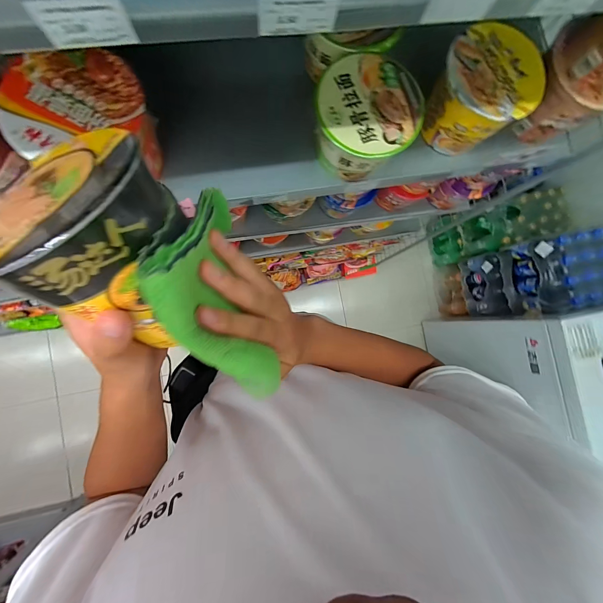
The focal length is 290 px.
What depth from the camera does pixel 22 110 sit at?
30.8 cm

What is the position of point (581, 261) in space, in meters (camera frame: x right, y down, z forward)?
(0.927, -0.133, 0.961)

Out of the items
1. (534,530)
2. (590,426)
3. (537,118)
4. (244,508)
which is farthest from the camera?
(590,426)

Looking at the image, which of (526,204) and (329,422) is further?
(526,204)

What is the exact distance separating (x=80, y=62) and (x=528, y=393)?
4.582 feet

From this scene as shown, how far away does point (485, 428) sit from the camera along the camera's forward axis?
0.739ft

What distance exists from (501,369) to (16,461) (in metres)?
2.201

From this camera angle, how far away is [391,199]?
2.212 ft

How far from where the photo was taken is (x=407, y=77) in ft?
1.244

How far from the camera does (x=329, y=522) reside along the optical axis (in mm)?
178

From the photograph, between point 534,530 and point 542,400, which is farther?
point 542,400

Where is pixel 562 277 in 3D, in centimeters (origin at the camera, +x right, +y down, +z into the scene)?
(88.1, -8.2, 98.0)

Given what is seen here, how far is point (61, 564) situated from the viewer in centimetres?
25.3

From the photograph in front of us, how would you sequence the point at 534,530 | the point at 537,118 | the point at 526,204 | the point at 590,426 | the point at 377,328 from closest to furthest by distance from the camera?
the point at 534,530
the point at 537,118
the point at 590,426
the point at 526,204
the point at 377,328

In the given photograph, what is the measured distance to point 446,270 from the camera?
5.353 feet

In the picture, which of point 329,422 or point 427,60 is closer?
point 329,422

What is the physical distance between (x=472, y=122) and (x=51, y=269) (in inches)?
19.86

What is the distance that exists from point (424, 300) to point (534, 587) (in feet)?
5.616

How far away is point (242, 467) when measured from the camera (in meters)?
0.232

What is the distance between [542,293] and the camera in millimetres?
1032

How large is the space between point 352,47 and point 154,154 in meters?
0.294

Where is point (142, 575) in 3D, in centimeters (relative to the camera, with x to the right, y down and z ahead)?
(-10.4, 17.9, 18.9)

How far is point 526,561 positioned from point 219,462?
212mm
